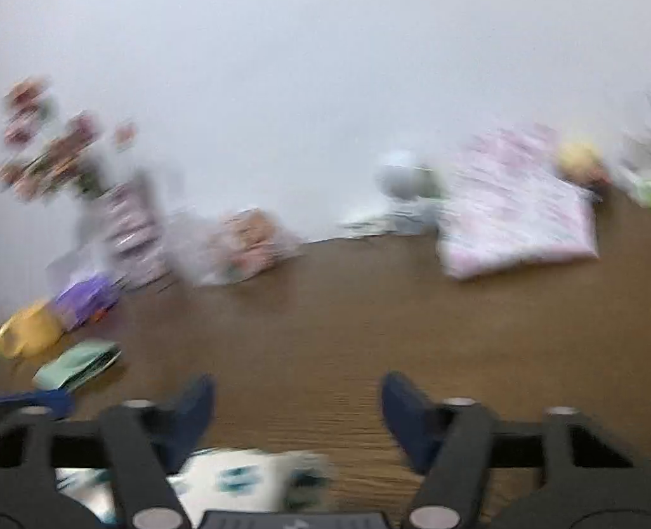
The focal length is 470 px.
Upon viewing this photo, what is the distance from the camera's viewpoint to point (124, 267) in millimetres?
1048

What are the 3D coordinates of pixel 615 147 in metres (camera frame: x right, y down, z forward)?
(0.446, -0.179, 0.612)

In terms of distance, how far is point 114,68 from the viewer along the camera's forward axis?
0.990 metres

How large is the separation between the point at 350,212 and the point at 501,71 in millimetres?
374

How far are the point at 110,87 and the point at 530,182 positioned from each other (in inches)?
38.80

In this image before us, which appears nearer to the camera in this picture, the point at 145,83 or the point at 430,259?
the point at 430,259

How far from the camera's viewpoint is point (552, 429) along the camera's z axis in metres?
0.081

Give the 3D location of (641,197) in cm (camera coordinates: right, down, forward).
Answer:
(41.9, -8.8, 51.9)

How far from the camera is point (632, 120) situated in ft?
1.914

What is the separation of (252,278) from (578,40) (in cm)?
64.4

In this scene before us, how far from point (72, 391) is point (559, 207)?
613 millimetres

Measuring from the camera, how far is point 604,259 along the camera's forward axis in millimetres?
413

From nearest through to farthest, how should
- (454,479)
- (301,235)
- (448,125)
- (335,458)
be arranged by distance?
1. (454,479)
2. (335,458)
3. (448,125)
4. (301,235)

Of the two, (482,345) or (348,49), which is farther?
(348,49)

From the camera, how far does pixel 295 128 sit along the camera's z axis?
85.3 centimetres

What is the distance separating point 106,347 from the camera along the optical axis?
0.595m

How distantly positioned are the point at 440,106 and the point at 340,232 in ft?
0.949

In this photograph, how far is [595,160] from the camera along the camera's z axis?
1.957ft

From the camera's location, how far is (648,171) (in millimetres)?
514

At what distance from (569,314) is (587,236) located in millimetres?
134

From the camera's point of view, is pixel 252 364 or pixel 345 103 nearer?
pixel 252 364

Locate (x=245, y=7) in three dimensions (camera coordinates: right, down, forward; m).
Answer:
(-0.146, -0.487, 0.791)

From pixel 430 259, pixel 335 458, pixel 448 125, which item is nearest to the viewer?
pixel 335 458
